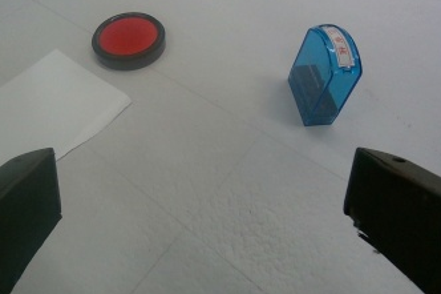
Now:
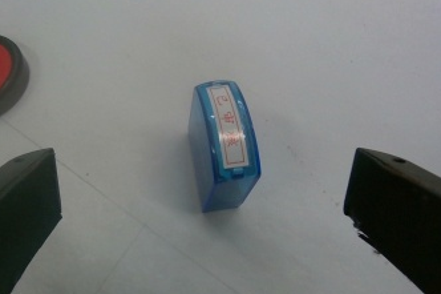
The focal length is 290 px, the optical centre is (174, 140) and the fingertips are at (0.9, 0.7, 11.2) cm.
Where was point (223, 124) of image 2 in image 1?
[335, 43]
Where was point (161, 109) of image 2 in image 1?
[266, 64]
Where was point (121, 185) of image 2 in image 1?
[242, 108]
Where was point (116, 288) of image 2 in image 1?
[246, 167]
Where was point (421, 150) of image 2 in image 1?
out of view
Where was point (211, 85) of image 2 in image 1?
[322, 26]
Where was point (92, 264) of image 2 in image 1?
[227, 153]
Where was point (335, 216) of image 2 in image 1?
[408, 132]
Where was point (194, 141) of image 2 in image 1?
[294, 81]
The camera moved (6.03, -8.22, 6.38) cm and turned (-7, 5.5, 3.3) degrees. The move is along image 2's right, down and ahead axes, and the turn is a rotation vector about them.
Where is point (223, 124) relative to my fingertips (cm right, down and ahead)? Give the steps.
Same point in image 1: (335, 43)
Lens distortion: small
Without the rotation = (335, 43) rotated by (7, -5.5, -3.3) degrees = (301, -1)
Parallax in y = -1 - 124 = -125 px
Pixels from centre = -1 - 140 = -141 px
Depth = (focal length * move down - pixels from centre * move ahead) / parallax = (290 * (-8.22) - (-141) * 6.38) / (-125) = (-2383.8 - (-899.58)) / (-125) = -1484.22 / (-125) = 11.9 cm
Right of the camera = (x - centre x) * depth / focal length = (223 - 174) * 11.9 / 290 = 2.0 cm
Down from the camera = (y - centre y) * depth / focal length = (124 - 140) * 11.9 / 290 = -0.7 cm
From the fingertips = (right, down, depth) - fingertips = (2.0, -0.7, 11.9) - (0.9, 0.7, 11.2) = (1.1, -1.4, 0.7) cm
Between the fingers? maybe
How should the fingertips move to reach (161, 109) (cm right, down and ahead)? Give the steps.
Same point in image 1: (266, 64)
Lens distortion: small
Without the rotation = (266, 64) rotated by (7, -5.5, -3.3) degrees = (234, 23)
Parallax in y = 23 - 109 = -86 px
Pixels from centre = 23 - 140 = -117 px
Depth = (focal length * move down - pixels from centre * move ahead) / parallax = (290 * (-8.22) - (-117) * 6.38) / (-86) = (-2383.8 - (-746.46)) / (-86) = -1637.34 / (-86) = 19.0 cm
Right of the camera = (x - centre x) * depth / focal length = (161 - 174) * 19.0 / 290 = -0.9 cm
Down from the camera = (y - centre y) * depth / focal length = (109 - 140) * 19.0 / 290 = -2.0 cm
From the fingertips = (right, down, depth) - fingertips = (-0.9, -2.0, 19.0) - (0.9, 0.7, 11.2) = (-1.8, -2.7, 7.8) cm
Between the fingers? no
